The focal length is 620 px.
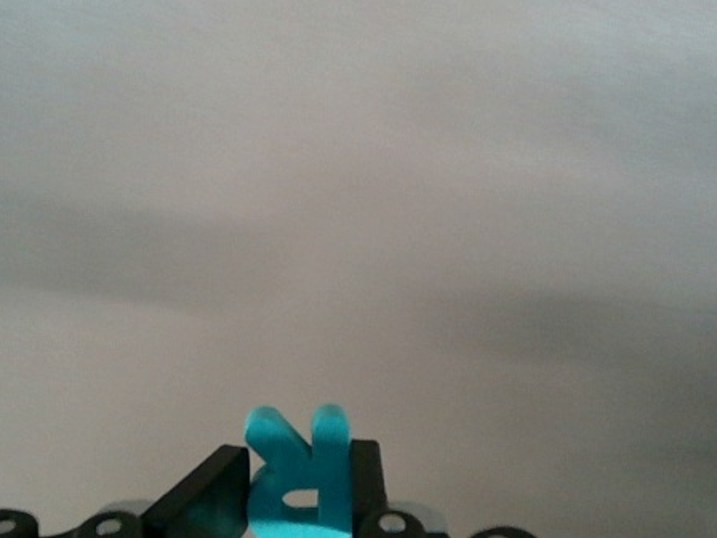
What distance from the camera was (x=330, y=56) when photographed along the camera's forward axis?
0.831 feet

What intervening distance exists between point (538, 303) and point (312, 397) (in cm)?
11.9

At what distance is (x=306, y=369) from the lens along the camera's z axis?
0.306m

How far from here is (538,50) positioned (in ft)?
0.831

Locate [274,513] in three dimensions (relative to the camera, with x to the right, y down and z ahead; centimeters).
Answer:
(-1.9, 5.5, 13.9)

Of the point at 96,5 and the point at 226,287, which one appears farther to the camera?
the point at 226,287

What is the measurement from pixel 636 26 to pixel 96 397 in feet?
0.987

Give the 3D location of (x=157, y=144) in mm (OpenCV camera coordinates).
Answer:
(-88, -54, 266)

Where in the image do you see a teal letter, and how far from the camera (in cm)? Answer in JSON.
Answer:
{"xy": [295, 485], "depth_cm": 14.0}

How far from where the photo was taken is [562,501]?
13.28 inches

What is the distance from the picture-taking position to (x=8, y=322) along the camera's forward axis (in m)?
0.296

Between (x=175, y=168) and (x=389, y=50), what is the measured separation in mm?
105

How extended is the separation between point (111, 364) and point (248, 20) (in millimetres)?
178

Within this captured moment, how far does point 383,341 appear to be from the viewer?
0.301 metres

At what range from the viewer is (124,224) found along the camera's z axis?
27.9 centimetres

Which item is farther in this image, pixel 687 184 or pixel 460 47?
pixel 687 184

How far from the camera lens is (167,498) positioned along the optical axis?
0.125 metres
